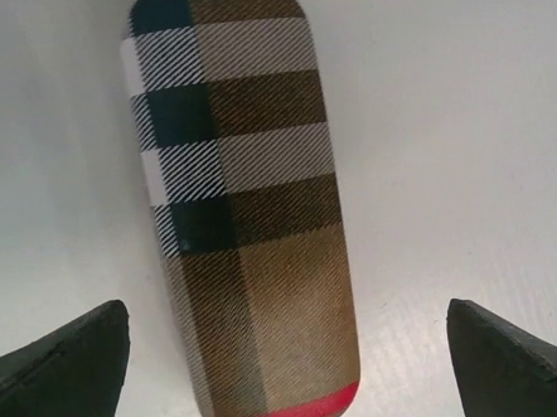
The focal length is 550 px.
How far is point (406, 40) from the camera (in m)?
0.21
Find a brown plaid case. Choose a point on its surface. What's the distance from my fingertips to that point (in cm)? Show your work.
Where the fingertips would meet: pixel (287, 313), depth ≈ 14.9 cm
Brown plaid case: pixel (218, 56), depth ≈ 15.6 cm
Ahead = object depth − fingertip depth = 15.6 − 14.9 = 0.7 cm
Right of the fingertips ≈ -2.0 cm
Down from the fingertips ≈ -7.3 cm
Distance = √(ahead² + right² + down²) = √(0.7² + (-2.0)² + (-7.3)²) = 7.6 cm
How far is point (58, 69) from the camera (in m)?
0.18
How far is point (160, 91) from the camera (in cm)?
15.4
